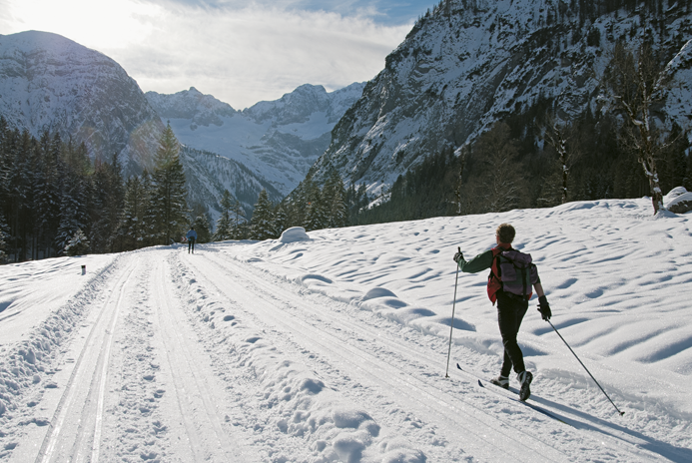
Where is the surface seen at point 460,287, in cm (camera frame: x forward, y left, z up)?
(1054, -289, -145)

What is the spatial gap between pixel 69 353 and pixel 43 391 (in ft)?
5.41

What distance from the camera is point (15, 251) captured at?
180ft

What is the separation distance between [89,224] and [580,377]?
6553 centimetres

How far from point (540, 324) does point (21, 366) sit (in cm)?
812

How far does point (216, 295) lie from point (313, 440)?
777 centimetres

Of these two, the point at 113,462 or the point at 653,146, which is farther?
the point at 653,146

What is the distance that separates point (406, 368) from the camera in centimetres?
590

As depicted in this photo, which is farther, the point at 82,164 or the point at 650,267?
the point at 82,164

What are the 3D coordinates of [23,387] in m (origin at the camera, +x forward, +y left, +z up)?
(5.29, 4.04, -1.98)

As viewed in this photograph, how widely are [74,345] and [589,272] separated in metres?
11.2

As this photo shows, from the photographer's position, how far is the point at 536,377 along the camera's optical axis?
5.71m

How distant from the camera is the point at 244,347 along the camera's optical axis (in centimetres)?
689

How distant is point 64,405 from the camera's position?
488 centimetres

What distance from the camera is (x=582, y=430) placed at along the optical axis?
4156 millimetres

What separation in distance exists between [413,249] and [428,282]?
489cm

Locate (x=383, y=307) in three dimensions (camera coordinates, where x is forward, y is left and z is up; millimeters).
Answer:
(9141, -835, -1691)

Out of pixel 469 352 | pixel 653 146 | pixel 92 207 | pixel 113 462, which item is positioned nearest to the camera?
pixel 113 462

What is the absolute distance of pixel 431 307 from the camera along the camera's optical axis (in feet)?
30.2

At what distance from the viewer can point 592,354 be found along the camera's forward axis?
615 centimetres

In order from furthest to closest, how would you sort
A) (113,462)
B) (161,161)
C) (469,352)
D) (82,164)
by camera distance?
1. (82,164)
2. (161,161)
3. (469,352)
4. (113,462)

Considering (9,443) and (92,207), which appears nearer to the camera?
(9,443)

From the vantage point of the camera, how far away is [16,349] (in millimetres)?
6224
